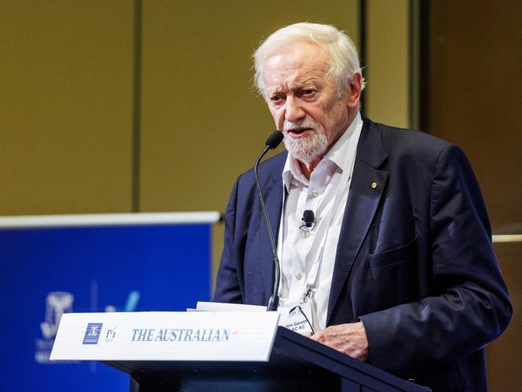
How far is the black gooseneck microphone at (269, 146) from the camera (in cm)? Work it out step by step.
Opposite edges: (271, 133), (268, 310)
True size across the line of sight ≈ 30.3 cm
Size in pixels = √((271 - 268)² + (310 - 133)²) = 177 px
Focal length ≈ 3460 px
Depth = focal length × true size / size in pixels = 3460 × 30.3 / 177 = 592.3 cm
